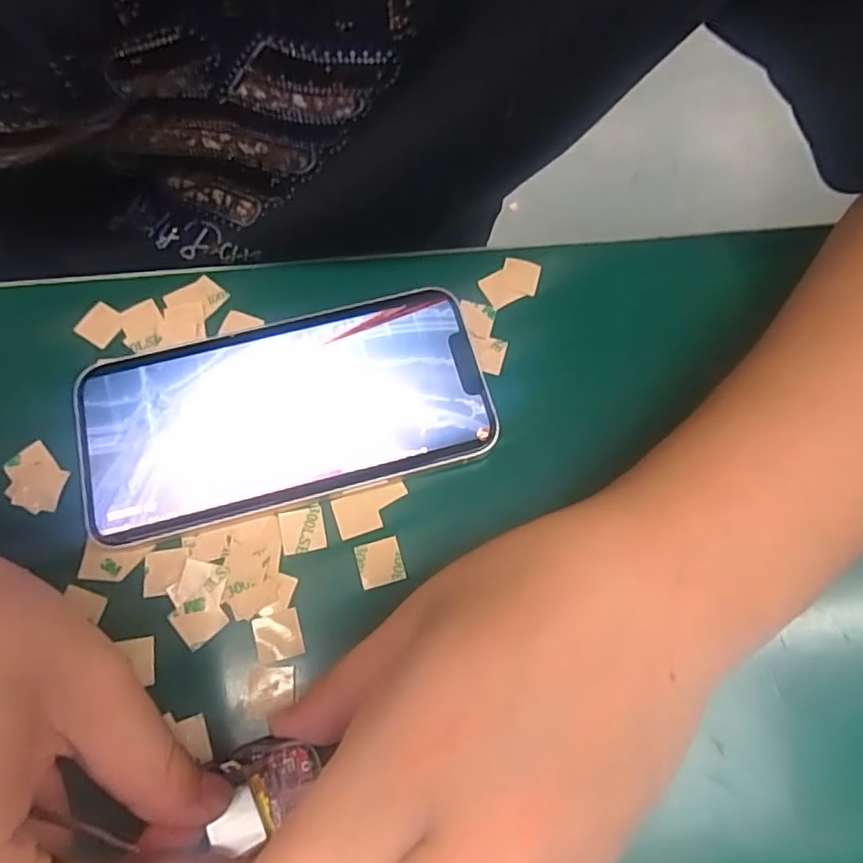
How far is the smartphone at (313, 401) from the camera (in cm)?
22.6
